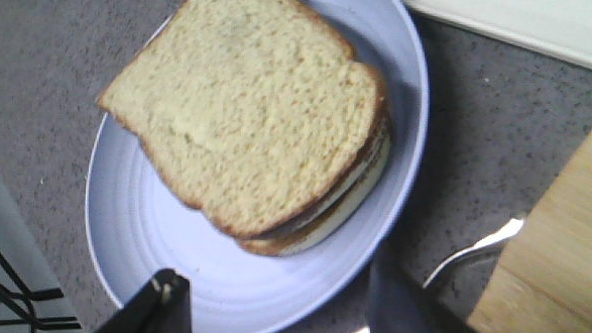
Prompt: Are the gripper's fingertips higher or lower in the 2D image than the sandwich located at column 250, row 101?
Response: lower

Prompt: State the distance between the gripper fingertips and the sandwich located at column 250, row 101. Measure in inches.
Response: 5.1in

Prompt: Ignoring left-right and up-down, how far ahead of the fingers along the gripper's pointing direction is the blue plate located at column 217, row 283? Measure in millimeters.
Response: 133mm

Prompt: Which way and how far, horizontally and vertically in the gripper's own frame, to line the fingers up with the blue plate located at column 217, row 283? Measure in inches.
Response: left by 1.2in, down by 3.3in

